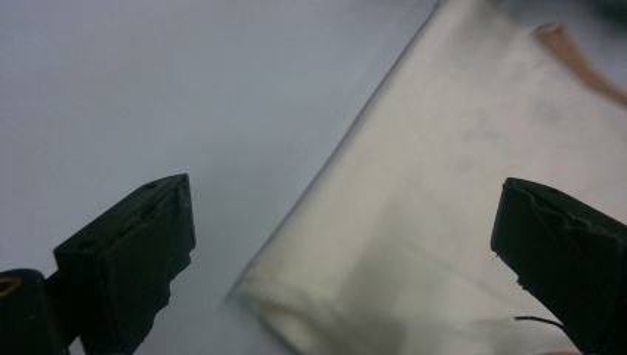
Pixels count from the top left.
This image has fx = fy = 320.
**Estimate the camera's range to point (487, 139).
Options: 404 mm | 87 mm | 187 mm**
187 mm

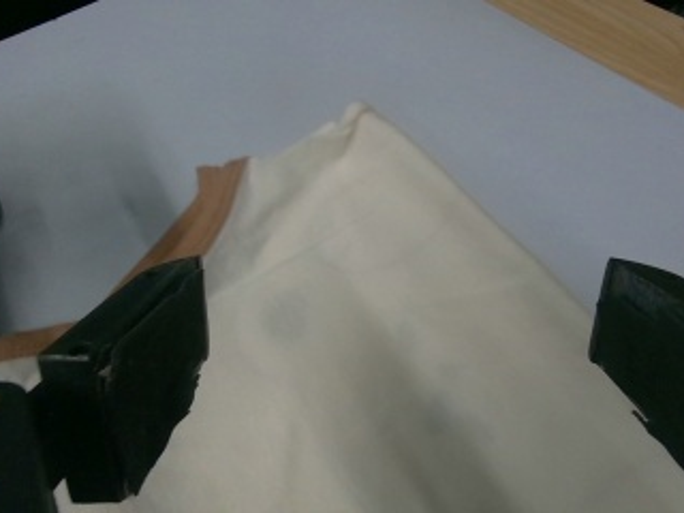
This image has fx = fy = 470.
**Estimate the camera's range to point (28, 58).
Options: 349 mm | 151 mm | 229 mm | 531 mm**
349 mm

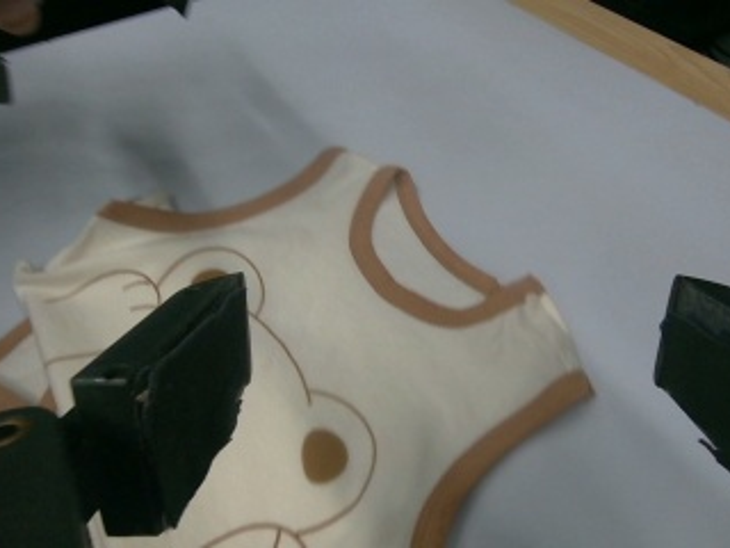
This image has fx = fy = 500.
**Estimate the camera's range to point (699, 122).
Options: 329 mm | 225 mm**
329 mm

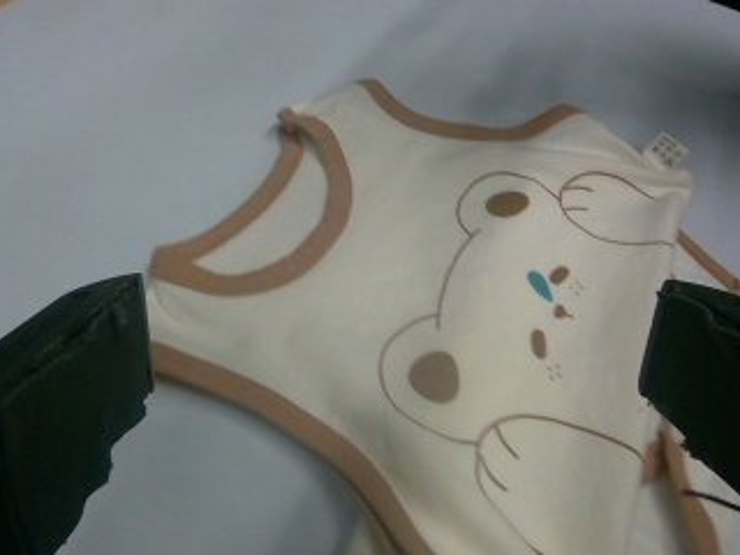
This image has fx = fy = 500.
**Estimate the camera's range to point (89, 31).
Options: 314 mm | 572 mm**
314 mm

